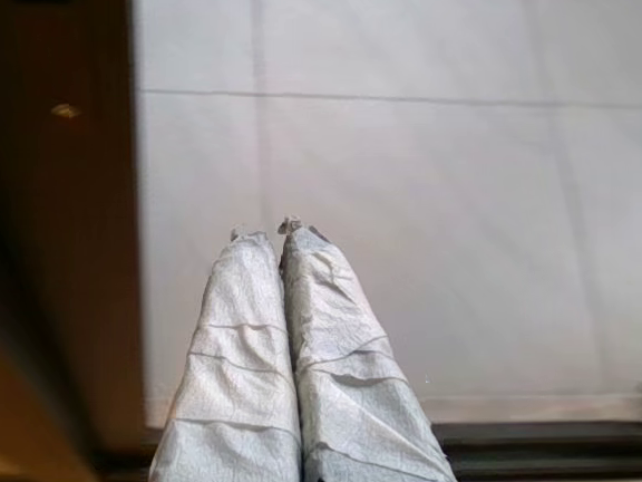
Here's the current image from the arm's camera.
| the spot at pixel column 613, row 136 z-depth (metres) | 1.60 |
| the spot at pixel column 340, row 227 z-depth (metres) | 1.35 |
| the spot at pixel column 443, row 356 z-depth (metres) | 1.33 |
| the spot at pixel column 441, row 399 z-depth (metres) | 1.29 |
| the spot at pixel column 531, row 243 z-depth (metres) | 1.46 |
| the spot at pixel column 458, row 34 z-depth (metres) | 1.62 |
